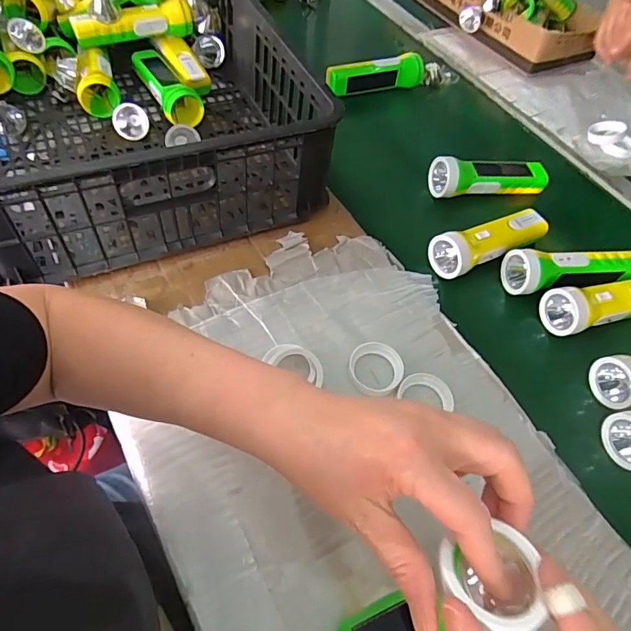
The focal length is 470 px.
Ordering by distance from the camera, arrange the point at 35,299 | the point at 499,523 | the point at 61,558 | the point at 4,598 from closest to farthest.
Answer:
the point at 4,598 → the point at 61,558 → the point at 499,523 → the point at 35,299

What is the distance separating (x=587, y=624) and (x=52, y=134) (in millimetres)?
677

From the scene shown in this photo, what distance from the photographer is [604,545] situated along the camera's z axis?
1.264 feet

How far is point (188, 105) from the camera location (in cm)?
61.3

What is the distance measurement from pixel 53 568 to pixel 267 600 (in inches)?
7.56

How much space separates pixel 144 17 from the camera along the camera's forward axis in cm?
60.5

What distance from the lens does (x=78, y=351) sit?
0.973ft

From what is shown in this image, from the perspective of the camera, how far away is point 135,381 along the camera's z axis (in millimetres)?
288

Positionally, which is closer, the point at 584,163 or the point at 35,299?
the point at 35,299

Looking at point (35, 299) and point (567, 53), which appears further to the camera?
point (567, 53)

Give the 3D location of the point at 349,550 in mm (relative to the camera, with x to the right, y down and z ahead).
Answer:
(27, 189, 376)

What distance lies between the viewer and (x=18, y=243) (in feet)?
1.384

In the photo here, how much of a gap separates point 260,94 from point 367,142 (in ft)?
0.691

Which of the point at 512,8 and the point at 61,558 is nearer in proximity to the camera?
the point at 61,558

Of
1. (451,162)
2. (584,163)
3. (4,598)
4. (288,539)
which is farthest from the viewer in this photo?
(584,163)

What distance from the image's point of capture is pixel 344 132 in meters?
0.755

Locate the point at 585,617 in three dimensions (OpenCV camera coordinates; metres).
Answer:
(0.116, 0.130, 0.201)

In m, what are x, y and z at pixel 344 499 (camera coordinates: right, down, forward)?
(0.015, 0.094, 0.238)

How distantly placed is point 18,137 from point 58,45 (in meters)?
0.140

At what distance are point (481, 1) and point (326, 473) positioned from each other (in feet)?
2.600

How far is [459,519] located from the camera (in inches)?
8.54

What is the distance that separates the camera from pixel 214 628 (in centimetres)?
33.7

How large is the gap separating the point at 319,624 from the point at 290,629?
0.022 metres
